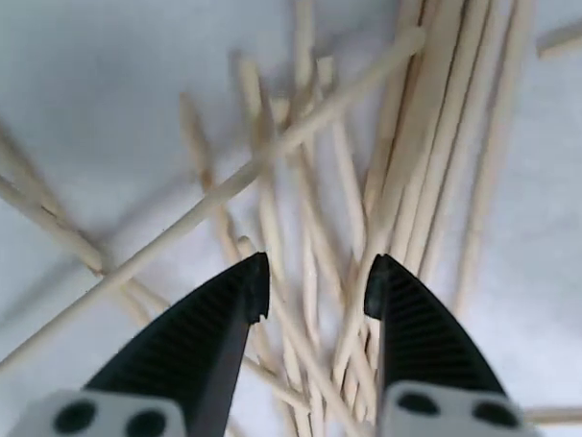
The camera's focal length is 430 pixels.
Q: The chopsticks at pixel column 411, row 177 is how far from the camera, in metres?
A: 0.146 metres
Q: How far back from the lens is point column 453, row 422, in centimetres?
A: 7.3 centimetres
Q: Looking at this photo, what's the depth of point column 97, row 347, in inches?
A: 7.1 inches
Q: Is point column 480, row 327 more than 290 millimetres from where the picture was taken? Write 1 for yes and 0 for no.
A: 0
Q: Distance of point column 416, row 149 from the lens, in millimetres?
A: 142 millimetres
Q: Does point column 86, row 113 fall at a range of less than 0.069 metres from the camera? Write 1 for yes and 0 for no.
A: 0
